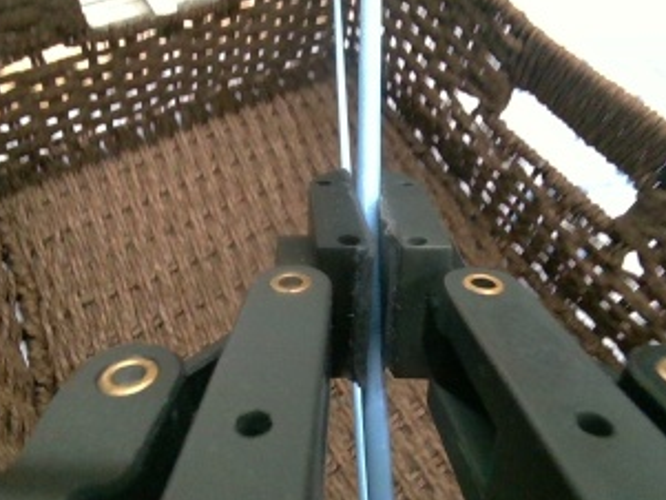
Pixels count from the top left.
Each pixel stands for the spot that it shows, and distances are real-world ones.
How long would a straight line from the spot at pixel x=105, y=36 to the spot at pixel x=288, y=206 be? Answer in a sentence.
Measured in 3D, the distance from the spot at pixel x=105, y=36 to the spot at pixel x=288, y=206 is 13.5cm.
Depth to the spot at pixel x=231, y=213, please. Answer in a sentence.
Seen from the camera, the spot at pixel x=231, y=213 lies at a depth of 27.7cm.
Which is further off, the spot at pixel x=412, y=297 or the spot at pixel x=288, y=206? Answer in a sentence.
Measured from the camera, the farther of the spot at pixel x=412, y=297 and the spot at pixel x=288, y=206 is the spot at pixel x=288, y=206.
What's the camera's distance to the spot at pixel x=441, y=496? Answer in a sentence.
Along the camera's viewing axis, the spot at pixel x=441, y=496 is 20.3cm out.
